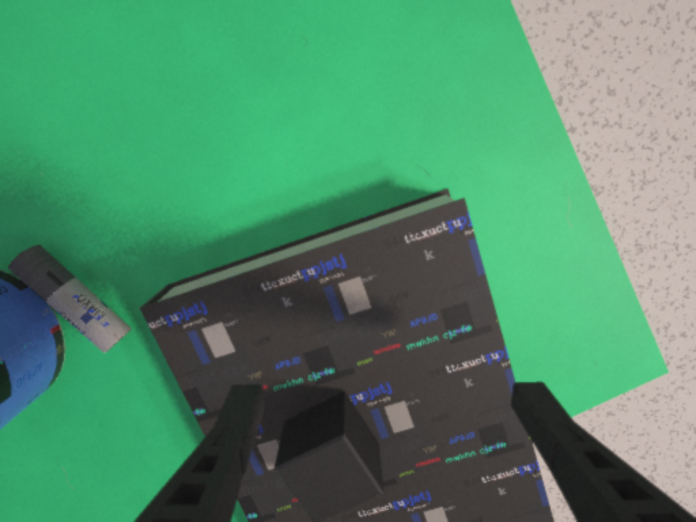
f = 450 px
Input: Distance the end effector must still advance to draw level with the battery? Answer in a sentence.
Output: Along where the gripper points, the separation between its tips and the battery is 2.3 inches.
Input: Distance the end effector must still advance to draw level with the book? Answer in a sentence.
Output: Along where the gripper points, the separation between its tips and the book is 1.7 inches.
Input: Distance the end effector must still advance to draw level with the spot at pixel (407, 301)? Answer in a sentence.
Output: Along where the gripper points, the separation between its tips and the spot at pixel (407, 301) is 1.7 inches.
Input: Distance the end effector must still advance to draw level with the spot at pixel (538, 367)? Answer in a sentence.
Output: Along where the gripper points, the separation between its tips and the spot at pixel (538, 367) is 2.7 inches.
